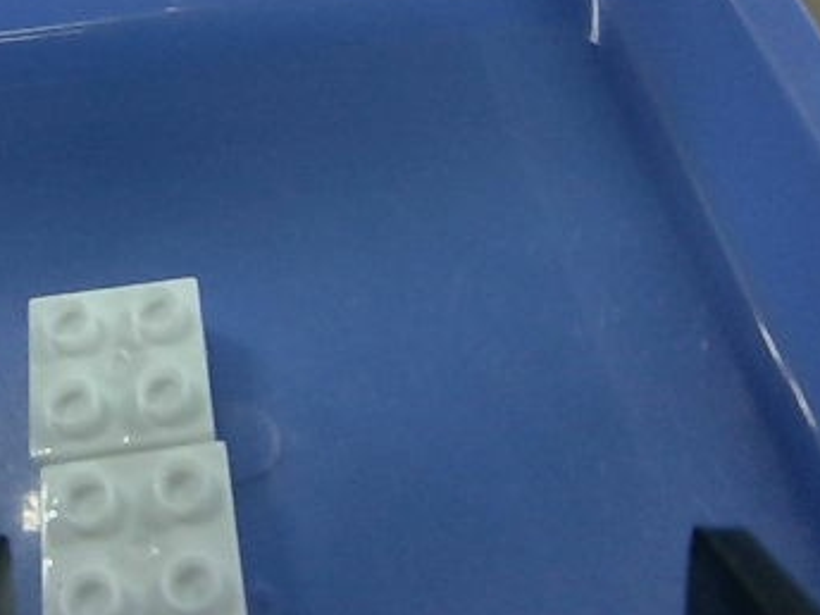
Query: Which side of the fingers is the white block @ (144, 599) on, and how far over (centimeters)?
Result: left: 3.1
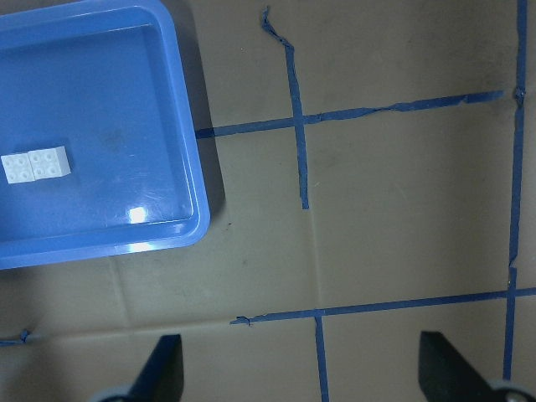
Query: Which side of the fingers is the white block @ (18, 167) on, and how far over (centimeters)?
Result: left: 29.3
